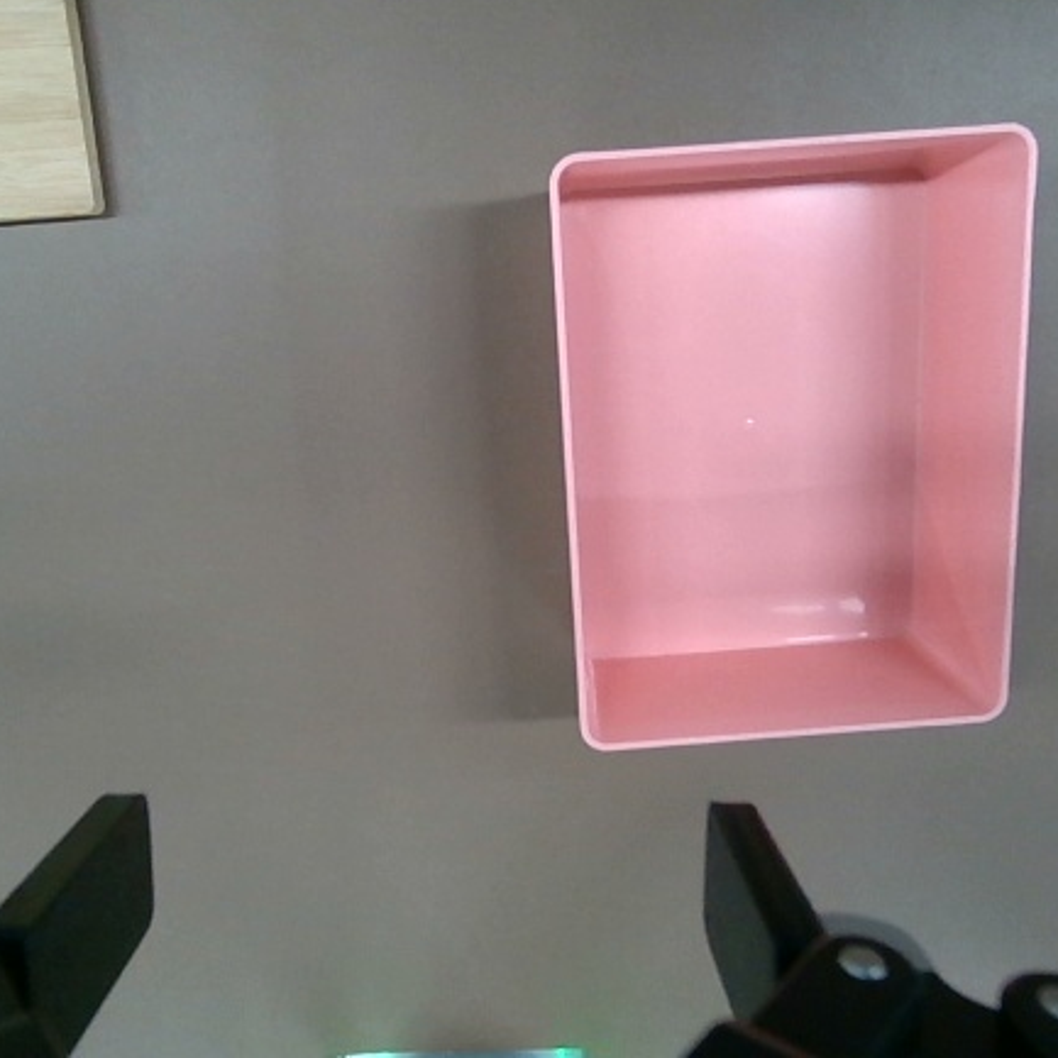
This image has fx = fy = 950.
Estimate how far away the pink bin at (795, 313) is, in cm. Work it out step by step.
Actual span ≈ 25.3 cm
Opposite edges: (565, 450), (1021, 425)
Span in the image = √((1021 - 565)² + (450 - 425)²) = 457 px
Distance from the camera = focal length · actual span / span in the image = 950 · 25.3 / 457 = 52.6 cm
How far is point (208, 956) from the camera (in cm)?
67.3
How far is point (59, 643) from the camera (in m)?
0.62
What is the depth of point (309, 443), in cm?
59.0
